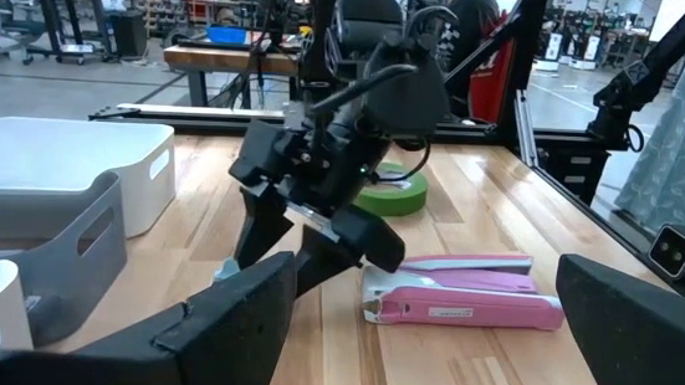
Would you need to add to the stapler's x-coordinate to reach the centre's x? Answer in JSON. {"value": "no"}
Starting from the centre of the picture, which direction leads toward the stapler, left or right? Answer in JSON. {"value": "right"}
If objects in the photo were listed from top to bottom, which of the green tape roll or the stapler would come later? Answer in JSON. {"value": "the stapler"}
